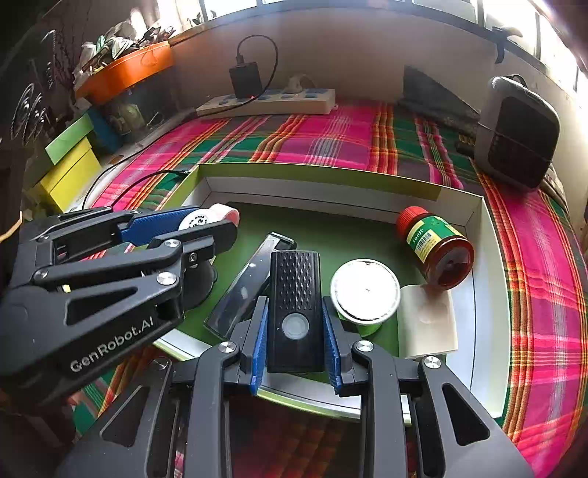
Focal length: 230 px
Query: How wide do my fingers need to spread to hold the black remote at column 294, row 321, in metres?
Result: About 0.026 metres, judging by the image.
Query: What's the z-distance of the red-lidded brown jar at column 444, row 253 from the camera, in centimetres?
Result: I'd say 8.9 centimetres.
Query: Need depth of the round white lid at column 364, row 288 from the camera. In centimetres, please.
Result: It's 10.1 centimetres away.
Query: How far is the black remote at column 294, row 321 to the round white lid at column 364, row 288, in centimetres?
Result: 3.6 centimetres
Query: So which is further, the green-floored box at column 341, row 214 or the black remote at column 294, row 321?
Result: The farther one is the green-floored box.
